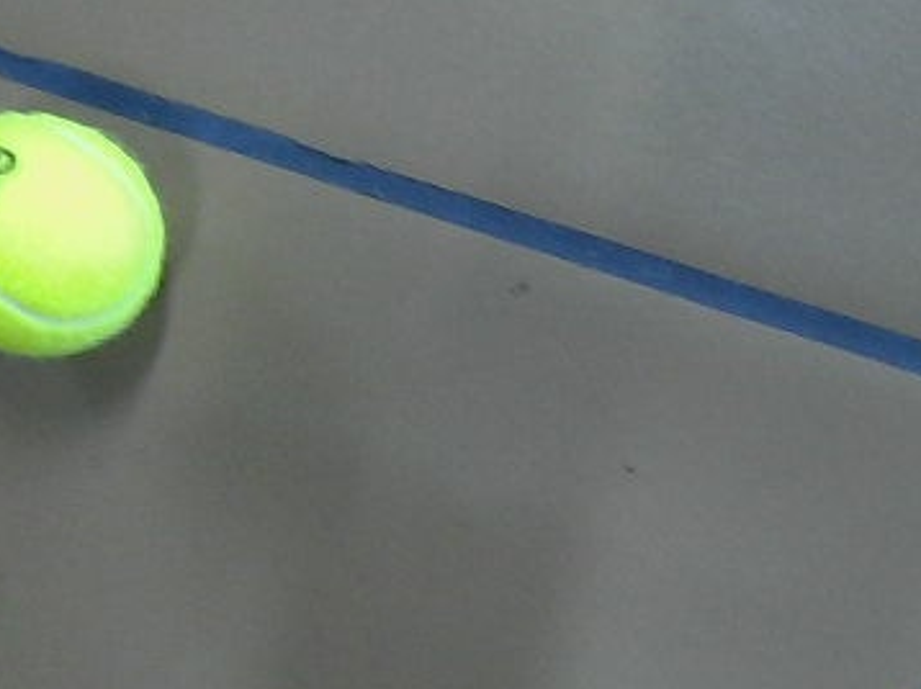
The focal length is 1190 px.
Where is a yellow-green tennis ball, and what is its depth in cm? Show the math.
Pixel: (32, 219)
Endpoints: (34, 114), (34, 356)
Size in pixels = 356 - 114 = 242 px
Actual size ≈ 6.7 cm
Depth = focal length × actual size / size in pixels = 1190 × 6.7 / 242 = 32.9 cm
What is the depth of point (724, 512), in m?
0.366
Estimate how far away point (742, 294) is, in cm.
36.8
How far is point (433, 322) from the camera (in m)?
0.372
